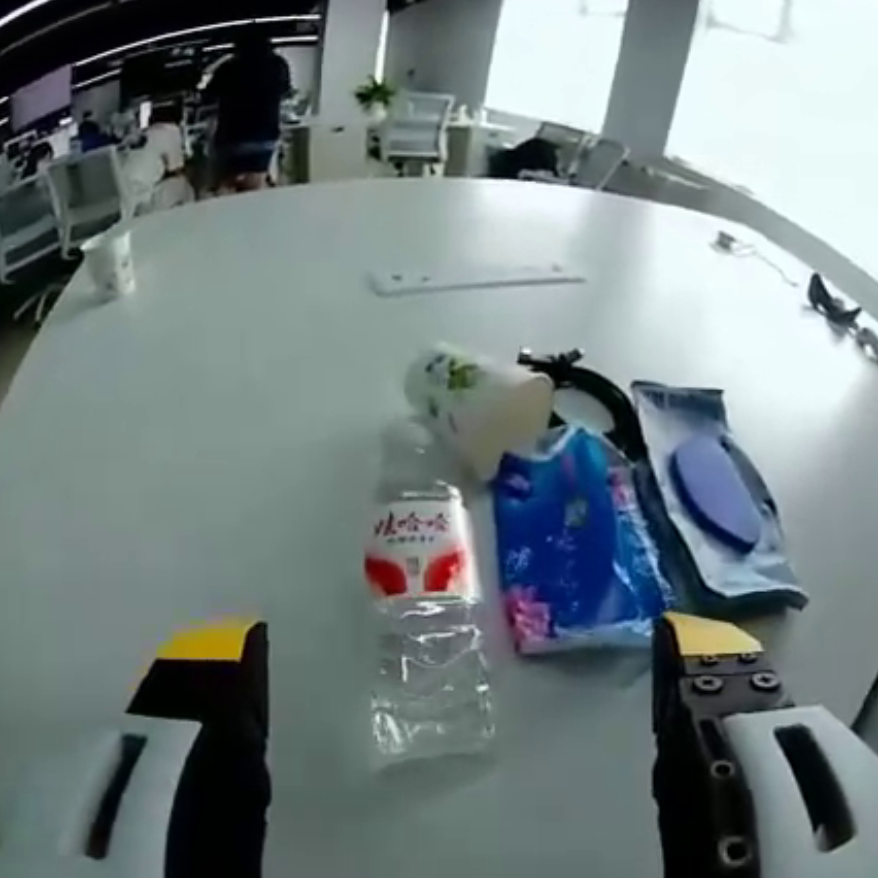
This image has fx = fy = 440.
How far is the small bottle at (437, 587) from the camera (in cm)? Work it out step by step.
True size ≈ 4.2 cm
Edge pixels: (374, 595), (476, 583)
Size in the image = √((476 − 374)² + (595 − 583)²) = 103 px
Distance from the camera = focal length × true size / size in the image = 440 × 4.2 / 103 = 17.9 cm
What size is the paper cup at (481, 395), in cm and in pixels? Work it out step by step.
True size ≈ 8.8 cm
Edge pixels: (434, 348), (530, 444)
Size in the image = √((530 − 434)² + (444 − 348)²) = 136 px
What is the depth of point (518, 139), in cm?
295.0
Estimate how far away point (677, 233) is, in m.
0.908
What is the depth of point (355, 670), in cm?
18.8
